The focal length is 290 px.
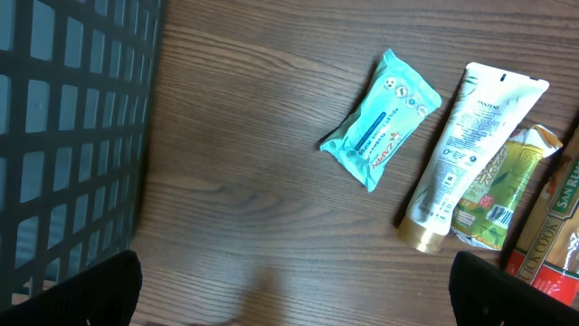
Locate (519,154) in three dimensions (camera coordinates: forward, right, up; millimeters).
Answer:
(296, 233, 9)

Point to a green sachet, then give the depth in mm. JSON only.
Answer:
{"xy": [502, 189], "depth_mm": 300}

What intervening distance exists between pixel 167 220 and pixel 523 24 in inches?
18.31

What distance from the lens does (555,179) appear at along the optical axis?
0.334 m

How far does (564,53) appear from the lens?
0.329 m

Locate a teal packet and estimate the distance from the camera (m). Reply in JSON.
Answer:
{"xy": [382, 119], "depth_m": 0.304}

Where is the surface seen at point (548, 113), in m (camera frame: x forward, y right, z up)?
(0.339, 0.301, 0.058)

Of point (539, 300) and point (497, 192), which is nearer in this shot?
point (539, 300)

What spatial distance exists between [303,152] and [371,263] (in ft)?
0.534

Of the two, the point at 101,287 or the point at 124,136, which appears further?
the point at 124,136

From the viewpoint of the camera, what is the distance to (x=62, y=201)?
0.589 feet

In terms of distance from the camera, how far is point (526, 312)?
0.203 ft

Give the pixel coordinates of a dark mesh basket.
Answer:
(62, 136)

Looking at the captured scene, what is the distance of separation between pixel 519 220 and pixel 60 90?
1.532 ft

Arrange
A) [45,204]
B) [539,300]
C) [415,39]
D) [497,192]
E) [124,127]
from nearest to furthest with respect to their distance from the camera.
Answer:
[539,300] < [45,204] < [124,127] < [497,192] < [415,39]

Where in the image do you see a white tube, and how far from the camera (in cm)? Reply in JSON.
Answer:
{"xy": [470, 144], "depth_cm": 30.1}

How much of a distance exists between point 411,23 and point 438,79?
2.70 inches

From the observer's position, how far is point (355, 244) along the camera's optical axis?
359mm

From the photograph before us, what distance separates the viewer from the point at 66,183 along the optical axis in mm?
179

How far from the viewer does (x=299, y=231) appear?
1.168 ft

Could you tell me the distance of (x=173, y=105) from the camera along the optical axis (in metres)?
0.332
